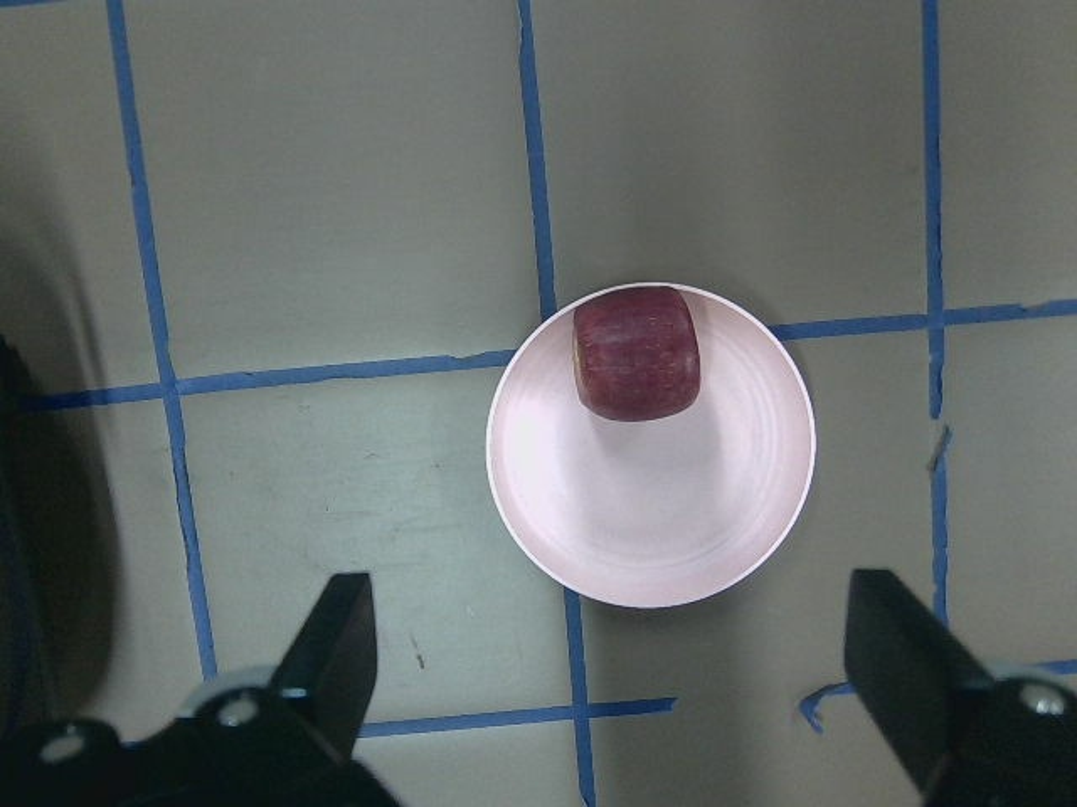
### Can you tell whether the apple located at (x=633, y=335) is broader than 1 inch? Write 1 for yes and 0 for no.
1

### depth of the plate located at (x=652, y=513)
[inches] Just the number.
19.7

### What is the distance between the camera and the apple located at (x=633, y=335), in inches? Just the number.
16.2

